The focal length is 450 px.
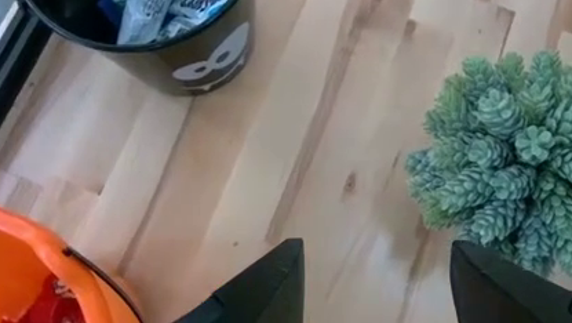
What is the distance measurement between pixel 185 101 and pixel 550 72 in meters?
0.269

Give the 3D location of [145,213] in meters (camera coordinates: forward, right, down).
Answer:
(0.359, -0.108, 0.040)

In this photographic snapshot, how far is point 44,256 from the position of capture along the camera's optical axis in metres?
0.214

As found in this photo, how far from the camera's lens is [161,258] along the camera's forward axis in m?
0.351

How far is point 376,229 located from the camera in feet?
1.130

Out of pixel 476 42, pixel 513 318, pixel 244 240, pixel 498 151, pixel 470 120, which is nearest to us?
pixel 513 318

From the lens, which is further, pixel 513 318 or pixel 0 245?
pixel 0 245

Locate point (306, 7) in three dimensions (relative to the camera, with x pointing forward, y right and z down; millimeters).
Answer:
(391, 19, -132)

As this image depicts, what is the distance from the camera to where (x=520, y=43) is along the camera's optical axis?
0.372 m

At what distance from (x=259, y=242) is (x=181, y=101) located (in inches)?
5.18

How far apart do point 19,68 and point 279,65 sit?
0.205 meters

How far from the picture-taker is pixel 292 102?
1.221 ft

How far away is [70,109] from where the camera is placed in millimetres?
382

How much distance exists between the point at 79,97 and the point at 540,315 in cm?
38.7

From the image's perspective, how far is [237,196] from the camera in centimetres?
35.8

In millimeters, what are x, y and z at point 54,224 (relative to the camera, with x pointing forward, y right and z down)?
(362, -176, 49)

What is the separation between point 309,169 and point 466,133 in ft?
0.453

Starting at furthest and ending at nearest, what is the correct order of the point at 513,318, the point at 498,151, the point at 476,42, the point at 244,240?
the point at 476,42, the point at 244,240, the point at 498,151, the point at 513,318

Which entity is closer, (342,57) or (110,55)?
(110,55)

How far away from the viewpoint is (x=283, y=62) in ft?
1.249

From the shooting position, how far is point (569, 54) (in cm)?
36.7

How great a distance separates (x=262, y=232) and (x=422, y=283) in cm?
13.0
